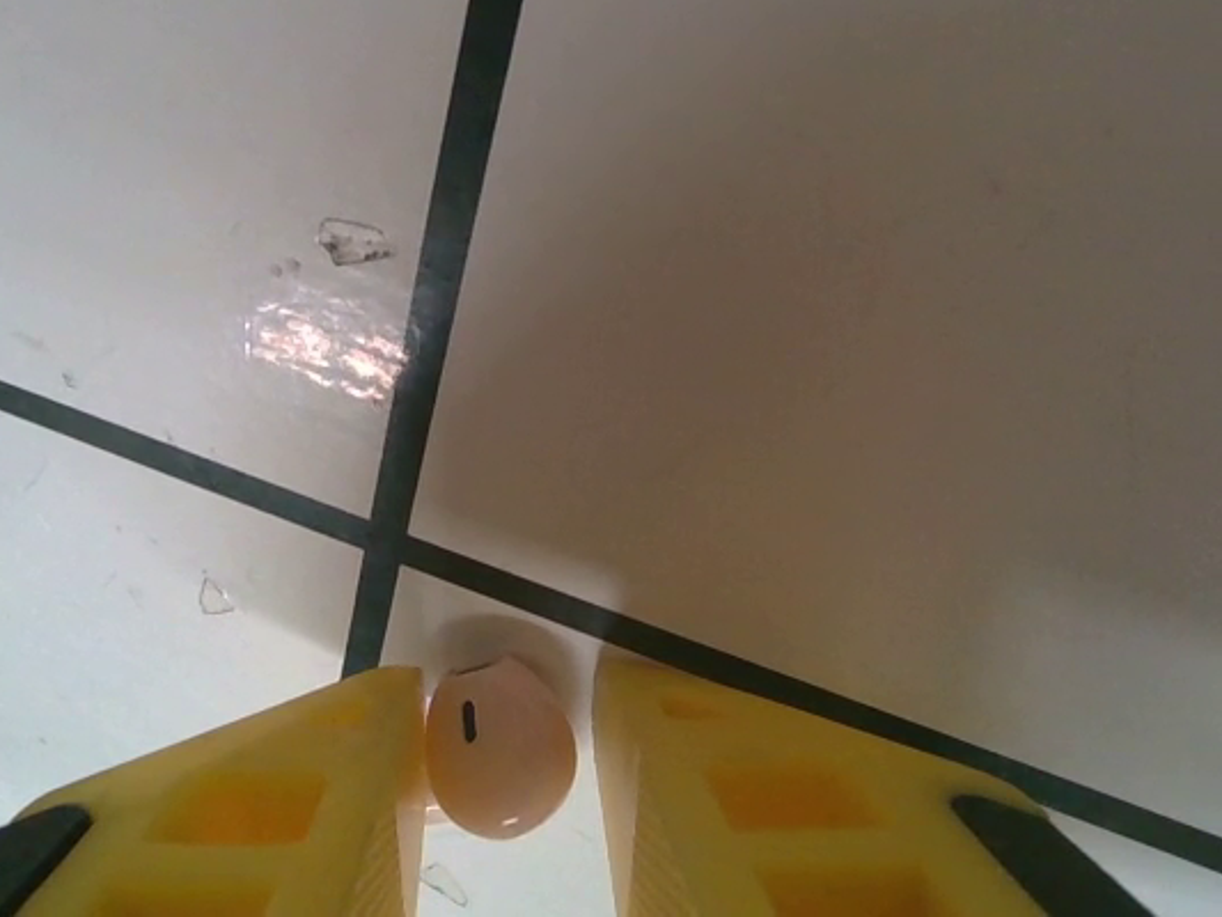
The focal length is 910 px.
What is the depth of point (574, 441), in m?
0.079
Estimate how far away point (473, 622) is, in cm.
9.2
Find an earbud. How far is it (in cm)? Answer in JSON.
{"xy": [500, 739], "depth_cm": 8.7}
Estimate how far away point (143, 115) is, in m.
0.077
